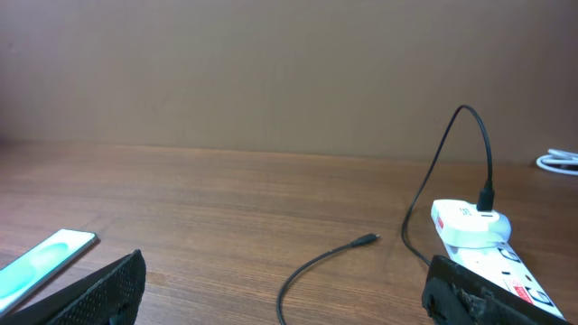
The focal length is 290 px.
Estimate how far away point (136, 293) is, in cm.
9.0
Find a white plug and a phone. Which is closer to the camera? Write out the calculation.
White plug: at (470, 228), depth ≈ 31.1 cm
Phone: at (32, 269), depth ≈ 35.1 cm
Comparison: 31.1 < 35.1
Closer: white plug
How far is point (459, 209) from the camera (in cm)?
33.2
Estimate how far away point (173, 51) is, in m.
0.620
